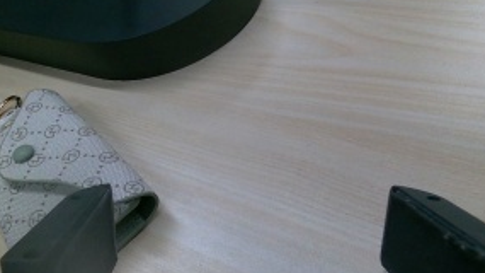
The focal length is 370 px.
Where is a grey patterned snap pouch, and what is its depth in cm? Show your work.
Position in the image: (46, 157)
Endpoints: (3, 235), (99, 138)
Size in pixels = √((99 - 3)² + (235 - 138)²) = 136 px
Physical size ≈ 6.1 cm
Depth = focal length × physical size / size in pixels = 370 × 6.1 / 136 = 16.6 cm
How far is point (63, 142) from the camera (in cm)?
17.7
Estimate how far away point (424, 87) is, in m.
0.17
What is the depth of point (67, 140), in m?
0.18
